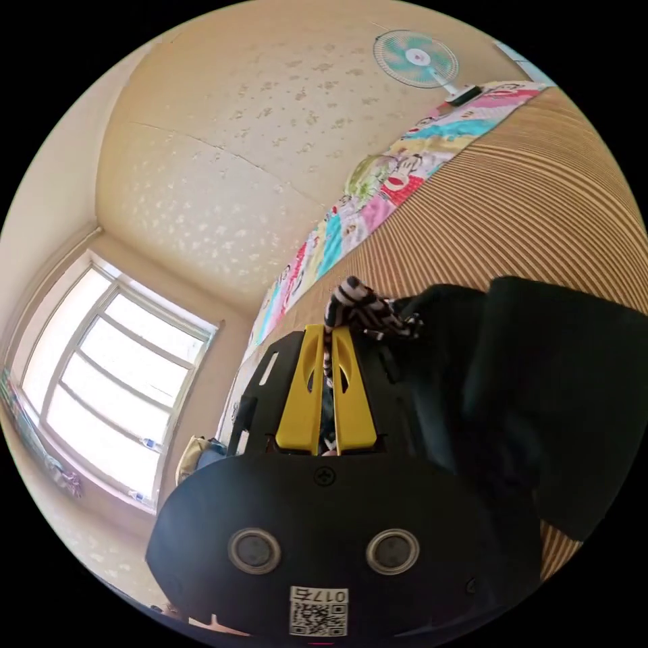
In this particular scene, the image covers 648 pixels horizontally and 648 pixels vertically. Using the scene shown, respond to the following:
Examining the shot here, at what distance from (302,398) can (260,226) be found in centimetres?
141.5

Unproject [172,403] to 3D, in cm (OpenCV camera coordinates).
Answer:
(-134.2, 65.4, 128.0)

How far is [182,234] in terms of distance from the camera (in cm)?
122.5

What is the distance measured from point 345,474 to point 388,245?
0.380 meters

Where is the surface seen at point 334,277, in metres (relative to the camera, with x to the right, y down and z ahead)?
(0.027, -0.136, 0.494)

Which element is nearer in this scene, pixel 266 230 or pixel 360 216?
pixel 360 216

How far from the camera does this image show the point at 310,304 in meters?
0.539

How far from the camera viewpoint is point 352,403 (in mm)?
71

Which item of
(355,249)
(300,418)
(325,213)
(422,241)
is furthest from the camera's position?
(325,213)

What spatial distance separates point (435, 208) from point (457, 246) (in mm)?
127

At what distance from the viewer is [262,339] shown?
0.923 meters

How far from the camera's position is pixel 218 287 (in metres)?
1.660

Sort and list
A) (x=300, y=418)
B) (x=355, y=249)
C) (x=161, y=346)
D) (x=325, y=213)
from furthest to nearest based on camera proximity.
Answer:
(x=161, y=346)
(x=325, y=213)
(x=355, y=249)
(x=300, y=418)

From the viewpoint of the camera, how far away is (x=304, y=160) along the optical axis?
2.745 feet

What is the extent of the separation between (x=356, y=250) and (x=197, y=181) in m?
1.346

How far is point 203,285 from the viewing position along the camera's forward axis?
1649 millimetres

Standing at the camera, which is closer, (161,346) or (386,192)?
(386,192)

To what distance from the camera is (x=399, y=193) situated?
1.369 ft

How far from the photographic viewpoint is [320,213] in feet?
3.578

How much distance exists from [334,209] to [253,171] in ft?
1.907

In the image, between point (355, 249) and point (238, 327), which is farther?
point (238, 327)

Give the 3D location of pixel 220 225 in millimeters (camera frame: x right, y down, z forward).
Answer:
(-784, -782, 1179)

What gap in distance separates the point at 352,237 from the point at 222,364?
1.509m
